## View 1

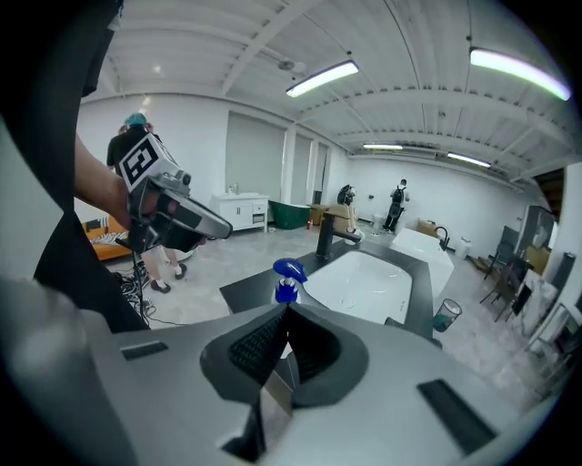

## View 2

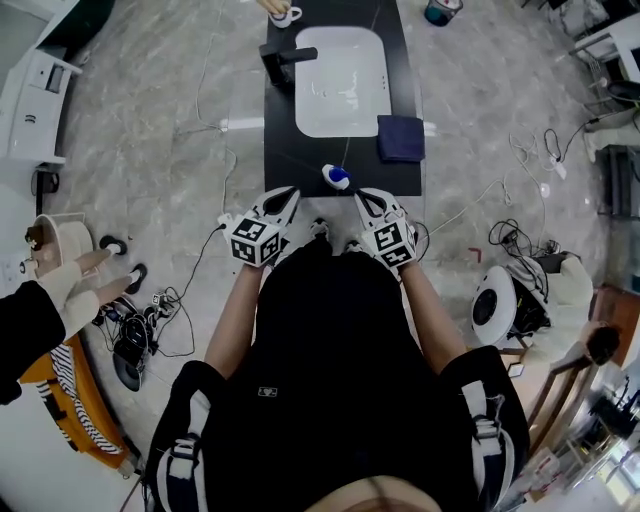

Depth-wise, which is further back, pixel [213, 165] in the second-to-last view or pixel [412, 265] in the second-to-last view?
Pixel [213, 165] in the second-to-last view
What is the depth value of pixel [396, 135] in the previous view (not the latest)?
Approx. 263 centimetres
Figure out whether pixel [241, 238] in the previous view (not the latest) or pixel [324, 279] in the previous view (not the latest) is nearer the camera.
Pixel [324, 279] in the previous view (not the latest)
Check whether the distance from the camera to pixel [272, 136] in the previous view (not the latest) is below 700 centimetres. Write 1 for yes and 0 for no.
1
